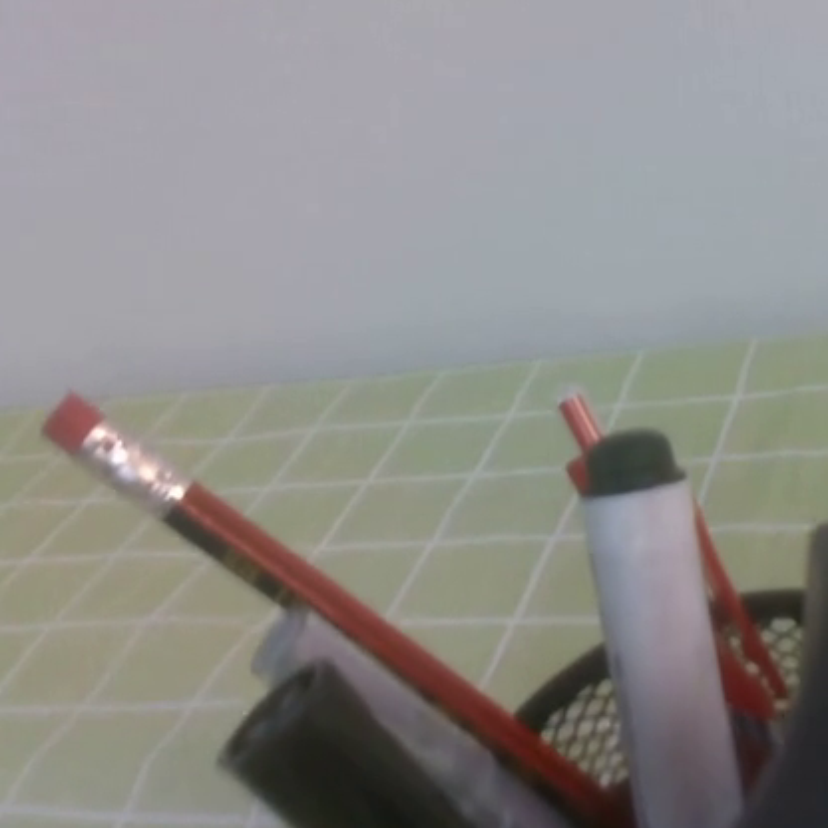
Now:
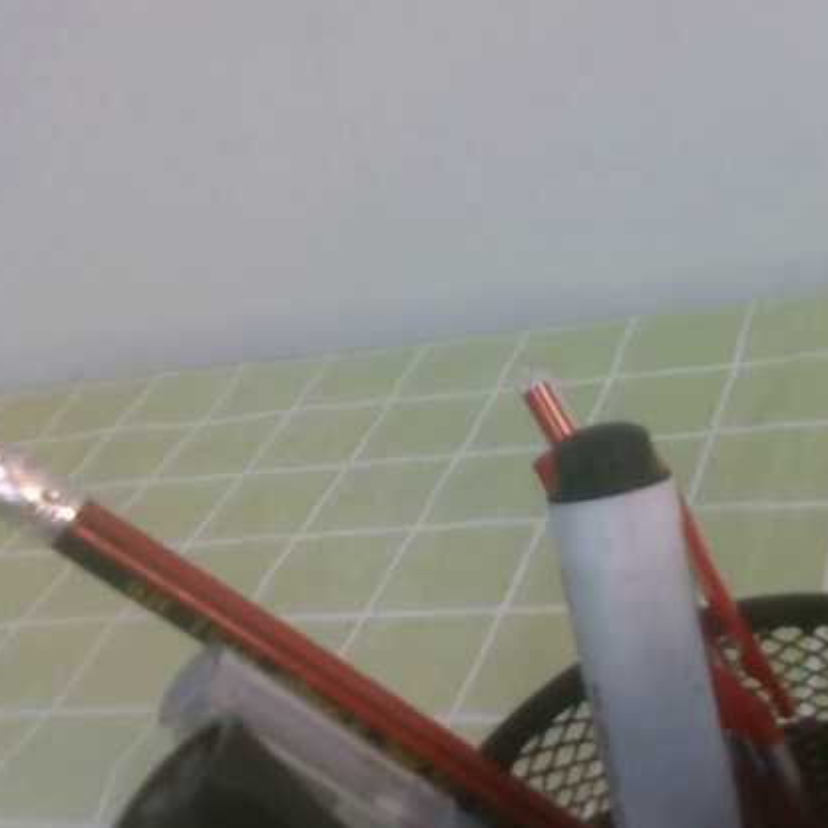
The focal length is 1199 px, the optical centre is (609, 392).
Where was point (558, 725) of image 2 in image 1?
[580, 700]
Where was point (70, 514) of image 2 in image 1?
[180, 493]
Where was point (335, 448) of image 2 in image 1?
[355, 466]
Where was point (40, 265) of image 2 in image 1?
[75, 286]
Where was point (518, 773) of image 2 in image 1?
[546, 739]
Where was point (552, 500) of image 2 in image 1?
[584, 495]
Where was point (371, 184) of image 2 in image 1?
[396, 217]
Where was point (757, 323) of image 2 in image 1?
[758, 358]
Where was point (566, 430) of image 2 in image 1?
[595, 437]
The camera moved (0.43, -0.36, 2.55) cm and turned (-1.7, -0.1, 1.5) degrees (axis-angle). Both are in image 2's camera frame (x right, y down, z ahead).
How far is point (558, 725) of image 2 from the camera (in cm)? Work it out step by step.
In image 1: (580, 700)
Lens distortion: small
Without the rotation = (580, 700) rotated by (1.7, 0.1, -1.5) degrees = (590, 663)
Parallax in y = 663 − 725 = -62 px
Pixels from centre = 663 − 392 = 271 px
Depth = (focal length × move down − pixels from centre × move ahead) / parallax = (1199 × (-0.36) − 271 × 2.55) / (-62) = (-431.64 − 691.05) / (-62) = -1122.69 / (-62) = 18.1 cm
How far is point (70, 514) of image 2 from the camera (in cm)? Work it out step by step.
In image 1: (180, 493)
Lens distortion: small
Without the rotation = (180, 493) rotated by (1.7, 0.1, -1.5) degrees = (186, 468)
Parallax in x = 186 − 70 = 116 px
Pixels from centre = 186 − 609 = -423 px
Depth = (focal length × move right − pixels from centre × move ahead) / parallax = (1199 × 0.43 − (-423) × 2.55) / 116 = (515.57 − (-1078.65)) / 116 = 1594.22 / 116 = 13.7 cm
